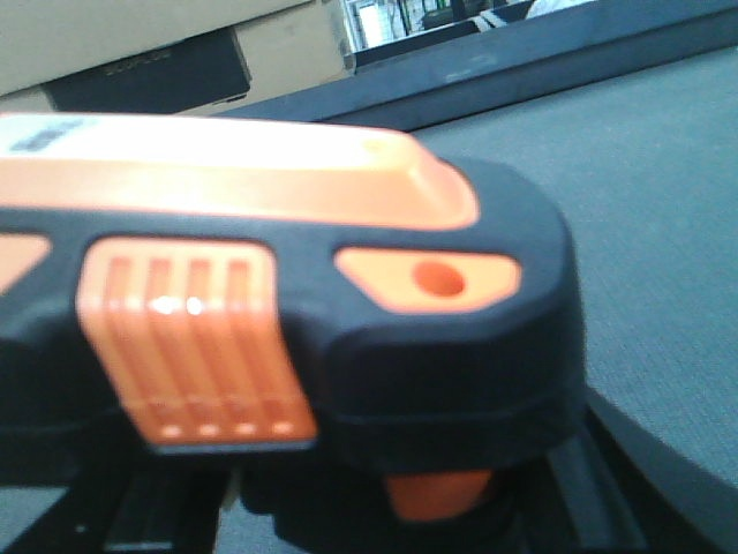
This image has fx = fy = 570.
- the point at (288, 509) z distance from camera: 9.7 centimetres
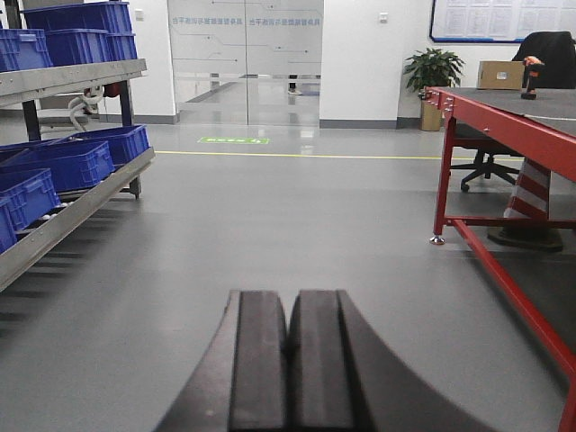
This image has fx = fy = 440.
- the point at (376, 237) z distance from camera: 247.5 centimetres
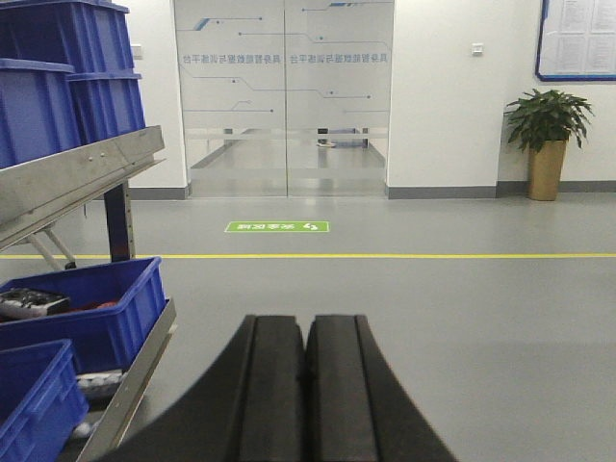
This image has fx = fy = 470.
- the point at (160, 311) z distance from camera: 141.9 centimetres
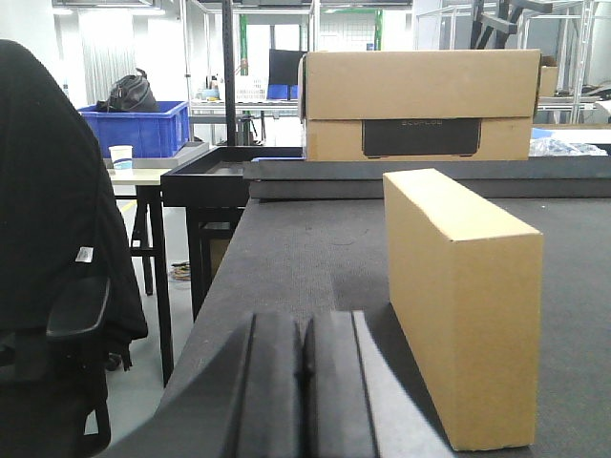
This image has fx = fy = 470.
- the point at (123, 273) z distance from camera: 106.8 centimetres
